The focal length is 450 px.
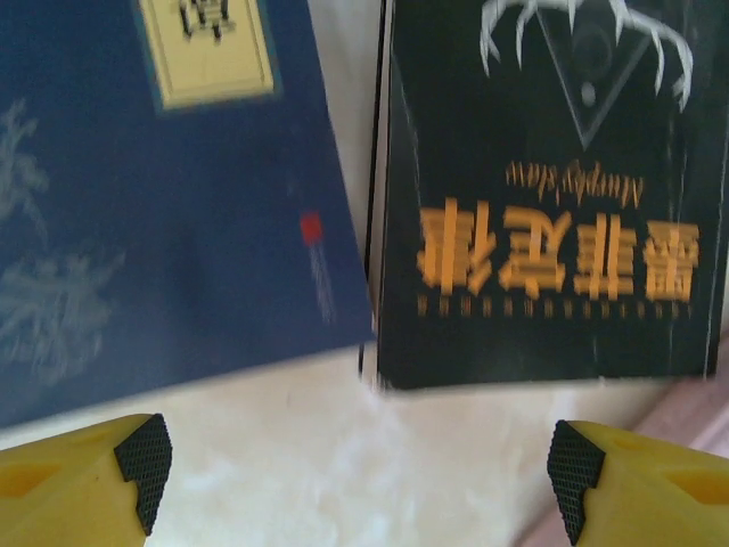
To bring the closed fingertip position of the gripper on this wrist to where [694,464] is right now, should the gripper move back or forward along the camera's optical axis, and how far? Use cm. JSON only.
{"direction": "back", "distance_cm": 2.3}

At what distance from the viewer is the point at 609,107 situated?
158mm

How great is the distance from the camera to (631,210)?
16.2 cm

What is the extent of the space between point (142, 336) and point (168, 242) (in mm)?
28

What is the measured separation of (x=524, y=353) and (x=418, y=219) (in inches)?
2.40

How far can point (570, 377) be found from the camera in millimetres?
160

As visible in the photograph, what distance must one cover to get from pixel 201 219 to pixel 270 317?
34mm

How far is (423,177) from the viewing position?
13.9 cm

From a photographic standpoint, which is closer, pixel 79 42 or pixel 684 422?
pixel 79 42

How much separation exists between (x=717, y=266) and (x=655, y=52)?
86 mm

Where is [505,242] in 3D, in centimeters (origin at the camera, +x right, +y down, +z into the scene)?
(4.9, -1.2, 14.9)

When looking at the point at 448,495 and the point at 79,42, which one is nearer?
the point at 79,42

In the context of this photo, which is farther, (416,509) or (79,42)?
(416,509)

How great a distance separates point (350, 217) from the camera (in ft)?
0.440

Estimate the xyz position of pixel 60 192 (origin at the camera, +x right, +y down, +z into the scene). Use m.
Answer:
(-0.080, -0.023, 0.119)

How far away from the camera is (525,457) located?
0.572 ft

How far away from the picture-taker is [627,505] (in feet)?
0.227

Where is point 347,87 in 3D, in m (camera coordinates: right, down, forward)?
(-0.003, -0.062, 0.146)

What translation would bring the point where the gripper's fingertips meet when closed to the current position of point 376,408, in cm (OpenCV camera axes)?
(0.6, 1.2, 6.3)

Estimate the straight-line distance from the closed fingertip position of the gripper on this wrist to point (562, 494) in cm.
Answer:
4.2

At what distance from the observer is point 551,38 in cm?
15.0

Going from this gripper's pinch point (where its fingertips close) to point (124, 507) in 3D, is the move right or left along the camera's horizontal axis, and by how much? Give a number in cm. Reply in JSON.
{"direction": "left", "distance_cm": 4.1}

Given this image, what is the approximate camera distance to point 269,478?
0.149 m

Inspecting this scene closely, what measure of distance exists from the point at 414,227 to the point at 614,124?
0.284 ft
